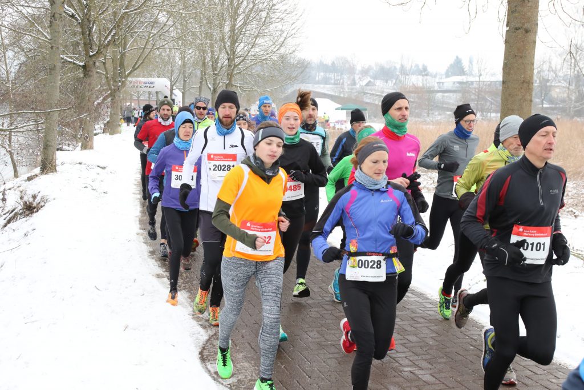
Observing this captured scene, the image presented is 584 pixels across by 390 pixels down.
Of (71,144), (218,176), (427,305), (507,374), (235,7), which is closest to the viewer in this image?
(507,374)

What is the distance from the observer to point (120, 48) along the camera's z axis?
27.2 meters

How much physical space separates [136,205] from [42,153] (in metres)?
4.03

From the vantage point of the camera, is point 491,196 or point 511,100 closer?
point 491,196

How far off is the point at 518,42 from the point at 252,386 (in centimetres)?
582

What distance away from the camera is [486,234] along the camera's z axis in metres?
3.98

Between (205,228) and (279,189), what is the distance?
1208mm

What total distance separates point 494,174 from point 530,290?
0.84 meters

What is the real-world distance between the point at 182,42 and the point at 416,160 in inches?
1013

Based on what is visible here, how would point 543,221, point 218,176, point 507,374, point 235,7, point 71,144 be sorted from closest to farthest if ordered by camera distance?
point 543,221 → point 507,374 → point 218,176 → point 71,144 → point 235,7

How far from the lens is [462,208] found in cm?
502

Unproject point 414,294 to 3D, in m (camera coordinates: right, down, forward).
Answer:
(1.53, 1.25, 7.19)

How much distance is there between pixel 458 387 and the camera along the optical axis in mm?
4551

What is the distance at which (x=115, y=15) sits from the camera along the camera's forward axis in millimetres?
22266

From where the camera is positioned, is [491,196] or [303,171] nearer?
[491,196]

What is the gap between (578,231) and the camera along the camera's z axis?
10195mm

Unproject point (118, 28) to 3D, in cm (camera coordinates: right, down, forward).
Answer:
(-630, -606, 2088)

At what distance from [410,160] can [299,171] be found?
1.14 meters

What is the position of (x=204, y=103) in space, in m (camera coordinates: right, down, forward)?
(-1.47, -1.54, 9.62)

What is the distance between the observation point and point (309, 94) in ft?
22.0

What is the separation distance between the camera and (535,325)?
3803mm

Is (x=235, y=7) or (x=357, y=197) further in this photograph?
(x=235, y=7)

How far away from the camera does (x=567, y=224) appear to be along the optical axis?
10797mm
